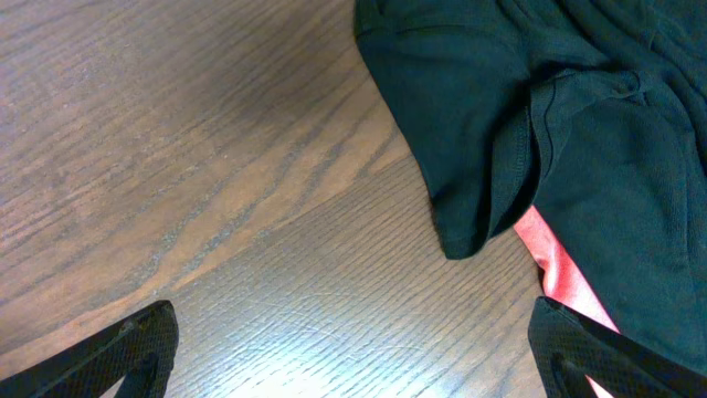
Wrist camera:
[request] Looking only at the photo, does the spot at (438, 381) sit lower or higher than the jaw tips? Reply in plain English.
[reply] The spot at (438, 381) is lower in the photo.
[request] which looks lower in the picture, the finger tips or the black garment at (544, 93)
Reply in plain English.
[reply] In the picture, the finger tips appear lower than the black garment at (544, 93).
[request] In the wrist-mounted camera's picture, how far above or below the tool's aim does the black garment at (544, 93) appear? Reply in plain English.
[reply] Jog 36 mm up.
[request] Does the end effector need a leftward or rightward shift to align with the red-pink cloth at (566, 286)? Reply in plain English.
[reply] Right for the red-pink cloth at (566, 286).
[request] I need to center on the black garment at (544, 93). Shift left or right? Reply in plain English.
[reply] Right!
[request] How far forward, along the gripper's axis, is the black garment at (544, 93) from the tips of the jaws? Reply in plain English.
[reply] Around 172 mm to go.
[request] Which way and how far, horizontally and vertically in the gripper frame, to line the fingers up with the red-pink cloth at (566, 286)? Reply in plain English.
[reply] You'd move 151 mm right and 90 mm down.
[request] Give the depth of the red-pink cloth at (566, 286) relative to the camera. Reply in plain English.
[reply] Estimated at 250 mm.
